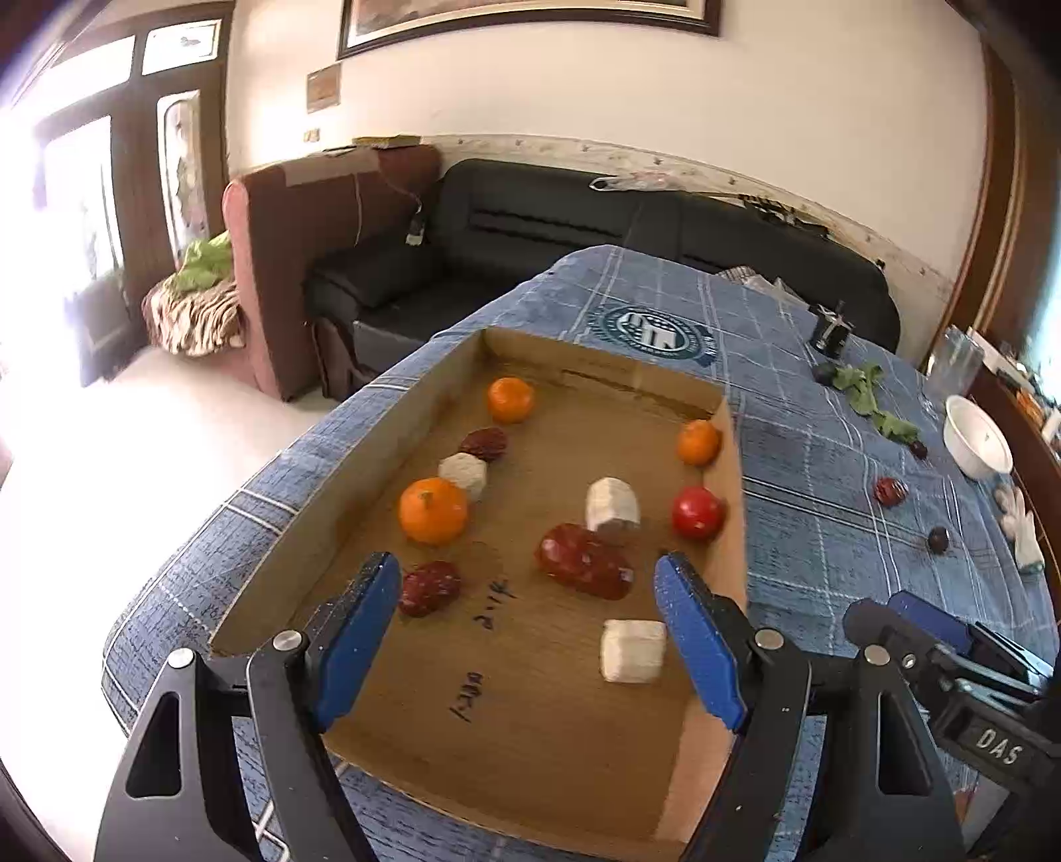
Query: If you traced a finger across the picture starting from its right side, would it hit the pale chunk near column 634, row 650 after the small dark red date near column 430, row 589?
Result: no
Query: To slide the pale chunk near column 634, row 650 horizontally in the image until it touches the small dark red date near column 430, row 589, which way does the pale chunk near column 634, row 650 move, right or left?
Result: left
